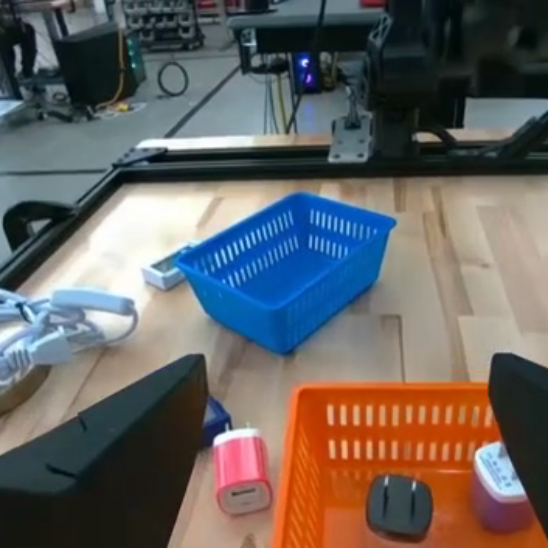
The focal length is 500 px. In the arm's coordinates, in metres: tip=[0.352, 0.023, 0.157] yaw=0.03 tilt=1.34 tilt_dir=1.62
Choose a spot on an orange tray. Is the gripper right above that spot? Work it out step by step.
Orange tray: pixel (339, 412)
Where the gripper would land: below the picture
Gap right in the picture ≈ -0.004 m
Gap up in the picture ≈ 0.105 m
Picture right, in the arm's axes = (cos(yaw), sin(yaw)) = (cos(0.03), sin(0.03)) = (1.000, 0.030)
Picture up, in the arm's axes = (-sin(yaw), cos(yaw)) = (-0.030, 1.000)
Move = gap right * picture right + gap up * picture up = -0.004 * (1.000, 0.030) + 0.105 * (-0.030, 1.000) = (-0.007, 0.105) m
Goal = tip + move = (0.352, 0.023) + (-0.007, 0.105) = (0.345, 0.128) m
Distance to move = sqrt((-0.007)^2 + 0.105^2) = 0.105 m
Lined up (within 0.02 m)? 0.105 >= 0.02, so no
